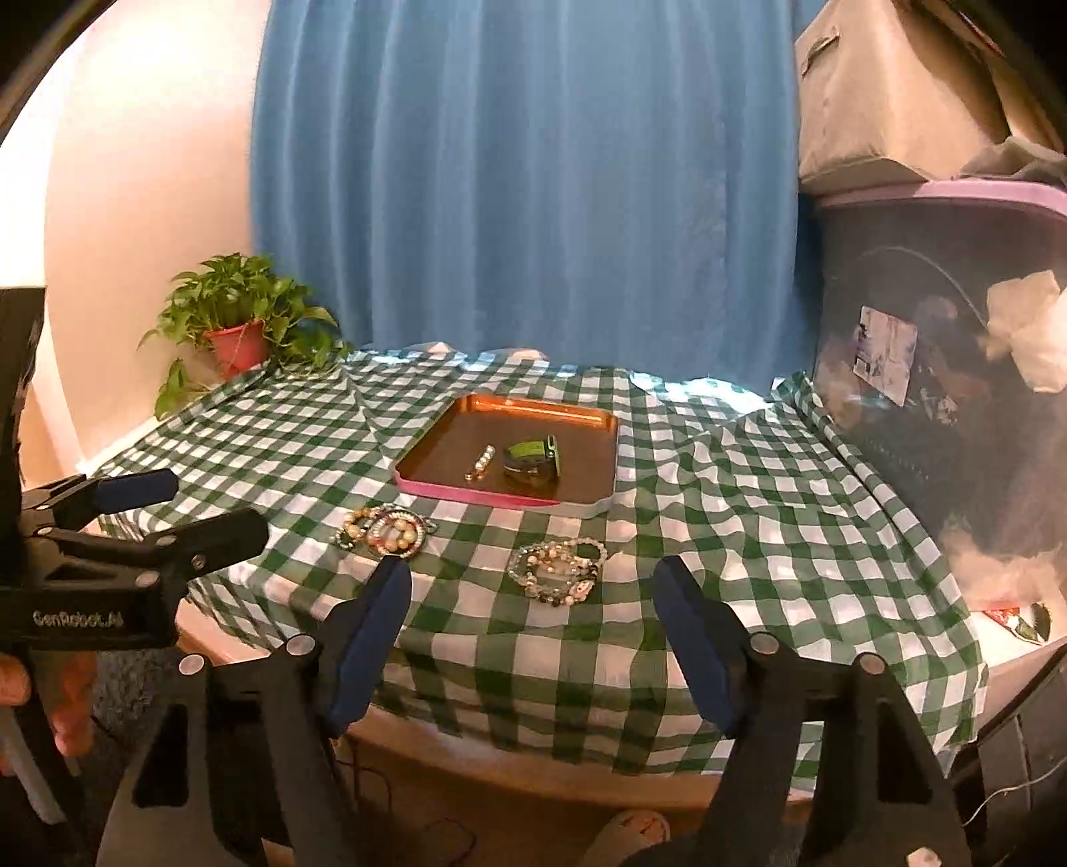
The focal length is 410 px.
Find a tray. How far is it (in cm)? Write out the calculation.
Pixel: (431, 467)
Edge pixels: (418, 441), (615, 466)
Size in the image = sqrt((615 - 418)^2 + (466 - 441)^2) = 199 px
Physical size ≈ 25.6 cm
Depth = focal length * physical size / size in the image = 410 * 25.6 / 199 = 52.7 cm
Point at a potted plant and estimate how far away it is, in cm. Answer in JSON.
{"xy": [235, 308], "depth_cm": 65.7}
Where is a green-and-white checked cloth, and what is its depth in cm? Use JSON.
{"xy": [787, 528], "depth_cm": 38.8}
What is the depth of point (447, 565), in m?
0.347
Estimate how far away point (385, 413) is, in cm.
61.7
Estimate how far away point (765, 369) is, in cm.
65.4
